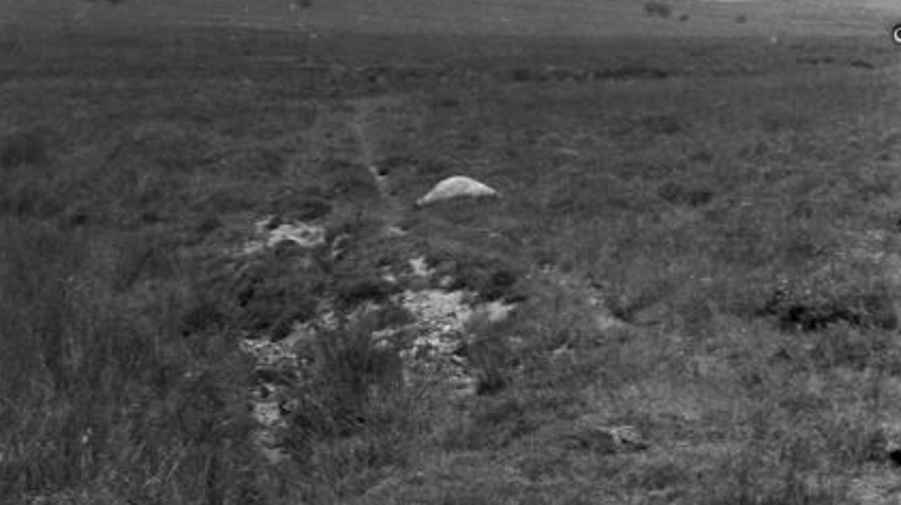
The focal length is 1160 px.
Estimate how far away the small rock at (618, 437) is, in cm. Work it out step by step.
Edge pixels: (584, 442), (645, 442)
Real size: about 36.6 cm
Apparent size = 645 - 584 = 61 px
Distance from the camera = focal length * real size / apparent size = 1160 * 36.6 / 61 = 696.0 cm
